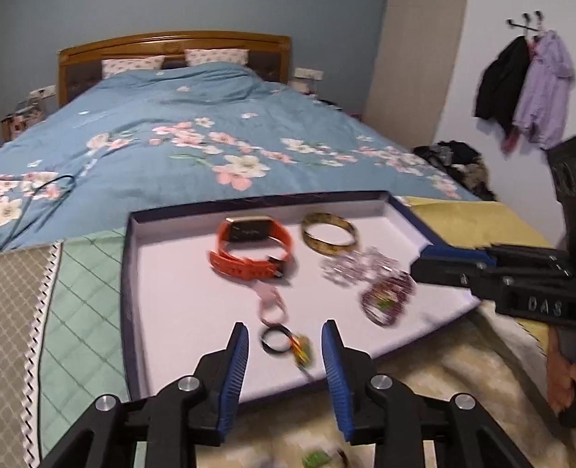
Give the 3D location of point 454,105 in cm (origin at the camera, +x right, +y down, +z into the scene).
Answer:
(116.9, -93.7, 160.6)

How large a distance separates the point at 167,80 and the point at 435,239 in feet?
5.835

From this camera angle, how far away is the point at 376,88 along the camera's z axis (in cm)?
232.5

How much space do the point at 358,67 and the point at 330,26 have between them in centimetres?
48.9

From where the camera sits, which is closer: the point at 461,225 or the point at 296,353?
the point at 296,353

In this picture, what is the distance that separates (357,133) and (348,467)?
113.5 cm

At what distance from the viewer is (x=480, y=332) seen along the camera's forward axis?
21.2 centimetres

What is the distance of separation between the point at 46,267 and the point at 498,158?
2009 millimetres

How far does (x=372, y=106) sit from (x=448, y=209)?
2406 mm

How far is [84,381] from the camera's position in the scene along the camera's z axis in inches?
5.01

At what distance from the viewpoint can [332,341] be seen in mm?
98

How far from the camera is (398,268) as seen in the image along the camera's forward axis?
26.9cm

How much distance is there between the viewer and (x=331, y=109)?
135.4 cm

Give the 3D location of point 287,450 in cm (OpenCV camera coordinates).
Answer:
(0.0, 11.9, 12.3)

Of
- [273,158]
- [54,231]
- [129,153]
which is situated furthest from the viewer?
[273,158]

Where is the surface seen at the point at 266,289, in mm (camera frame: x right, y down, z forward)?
(-16, 41, 210)

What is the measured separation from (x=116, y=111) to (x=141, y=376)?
1.007 m

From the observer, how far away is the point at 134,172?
0.454 meters

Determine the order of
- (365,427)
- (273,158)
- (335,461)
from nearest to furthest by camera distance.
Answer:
1. (365,427)
2. (335,461)
3. (273,158)

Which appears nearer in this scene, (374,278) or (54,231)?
(374,278)

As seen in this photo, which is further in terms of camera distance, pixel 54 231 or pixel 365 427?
pixel 54 231

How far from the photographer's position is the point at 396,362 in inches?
7.11

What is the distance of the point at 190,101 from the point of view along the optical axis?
3.708 ft
